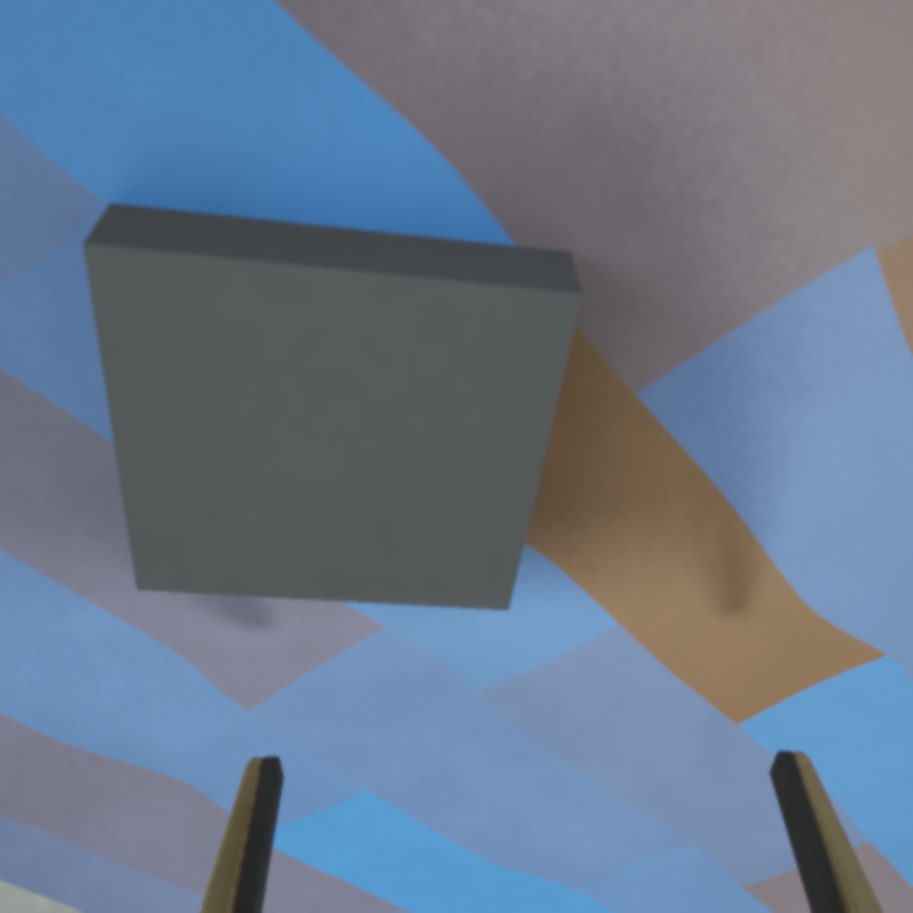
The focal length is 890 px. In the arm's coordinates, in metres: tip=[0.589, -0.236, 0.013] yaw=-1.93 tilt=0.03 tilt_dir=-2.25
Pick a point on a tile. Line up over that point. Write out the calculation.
Tile: pixel (326, 404)
Where the gripper would land: (517, 640)
Offset right in the picture ≈ -0.024 m
Offset up in the picture ≈ 0.054 m
Picture right, in the arm's axes = (cos(yaw), sin(yaw)) = (cos(-1.93), sin(-1.93)) = (-0.352, -0.936)
Picture up, in the arm's axes = (-sin(yaw), cos(yaw)) = (0.936, -0.352)
Move = offset right × picture right + offset up × picture up = -0.024 × (-0.352, -0.936) + 0.054 × (0.936, -0.352) = (0.059, 0.003) m
Goal = tip + move = (0.589, -0.236) + (0.059, 0.003) = (0.648, -0.233) m
Length of the move = √(0.059² + 0.003²) = 0.059 m
Already lined up (within 0.02 m)? 0.059 ≥ 0.02, so no
